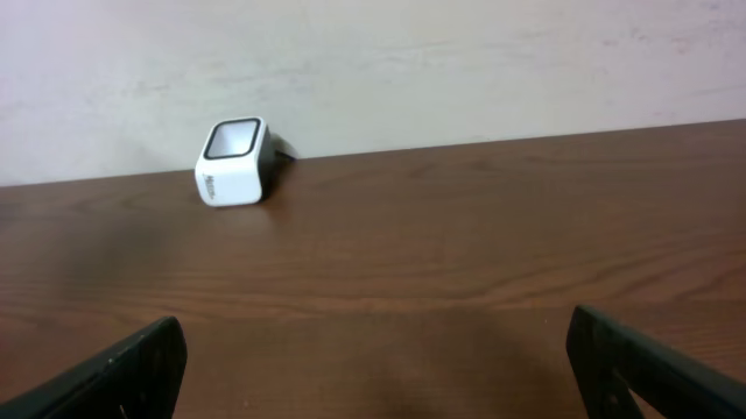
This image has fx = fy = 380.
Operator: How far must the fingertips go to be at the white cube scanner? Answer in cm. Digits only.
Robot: 42.3
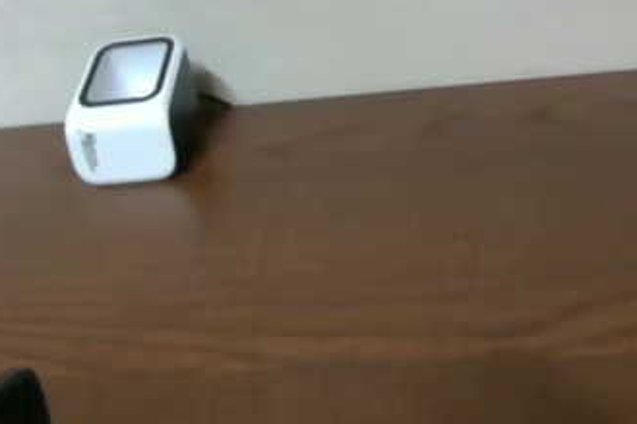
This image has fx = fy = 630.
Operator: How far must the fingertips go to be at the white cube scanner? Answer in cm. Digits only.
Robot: 42.3
